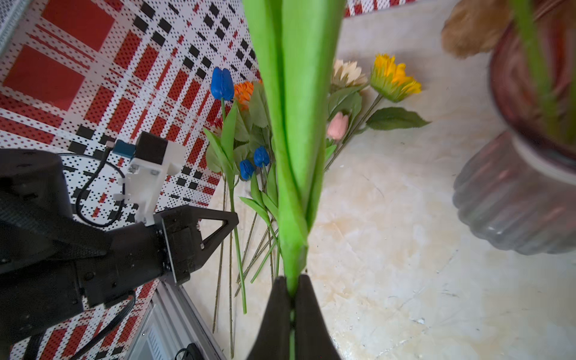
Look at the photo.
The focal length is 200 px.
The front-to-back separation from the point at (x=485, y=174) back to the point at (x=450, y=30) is 6.5 centimetres.
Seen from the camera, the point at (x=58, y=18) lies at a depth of 32.7 centimetres.
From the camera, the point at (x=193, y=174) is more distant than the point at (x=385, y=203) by 26.0 centimetres.
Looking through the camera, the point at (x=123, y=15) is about 38.1 centimetres away.
